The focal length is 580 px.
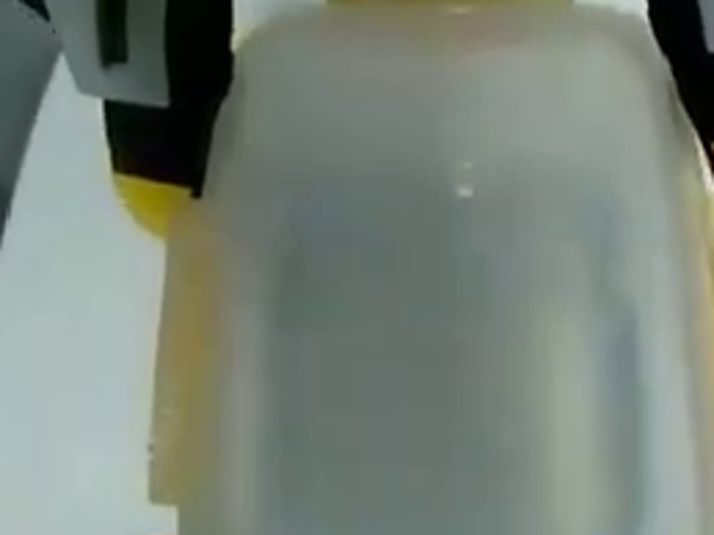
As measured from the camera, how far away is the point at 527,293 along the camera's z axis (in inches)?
3.58

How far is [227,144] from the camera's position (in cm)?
10.8

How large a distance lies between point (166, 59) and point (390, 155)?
4.3 cm

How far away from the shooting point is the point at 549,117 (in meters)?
0.100

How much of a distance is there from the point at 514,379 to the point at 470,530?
25mm

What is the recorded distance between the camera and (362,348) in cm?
9.2

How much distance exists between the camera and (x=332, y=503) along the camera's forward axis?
0.278 ft

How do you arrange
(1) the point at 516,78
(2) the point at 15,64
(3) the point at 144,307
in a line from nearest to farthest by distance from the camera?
1. (1) the point at 516,78
2. (3) the point at 144,307
3. (2) the point at 15,64

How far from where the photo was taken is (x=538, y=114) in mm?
100

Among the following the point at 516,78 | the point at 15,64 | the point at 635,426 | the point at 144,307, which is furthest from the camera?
the point at 15,64

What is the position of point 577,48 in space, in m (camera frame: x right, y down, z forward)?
(0.043, -0.044, 0.105)

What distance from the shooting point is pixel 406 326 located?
92 mm

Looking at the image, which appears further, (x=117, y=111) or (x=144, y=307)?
(x=144, y=307)

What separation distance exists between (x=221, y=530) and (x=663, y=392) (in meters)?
0.075

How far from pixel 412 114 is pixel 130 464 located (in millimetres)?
143

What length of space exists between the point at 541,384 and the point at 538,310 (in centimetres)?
1.2

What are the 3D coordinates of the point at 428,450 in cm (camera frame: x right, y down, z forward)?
(1.0, 2.8, 8.5)

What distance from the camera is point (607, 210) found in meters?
0.094

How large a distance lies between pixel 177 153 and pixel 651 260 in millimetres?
90

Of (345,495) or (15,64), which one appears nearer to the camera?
(345,495)

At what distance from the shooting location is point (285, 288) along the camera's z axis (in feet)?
0.320

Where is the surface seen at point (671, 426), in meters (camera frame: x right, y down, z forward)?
(0.050, 0.026, 0.082)

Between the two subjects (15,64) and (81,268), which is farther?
(15,64)
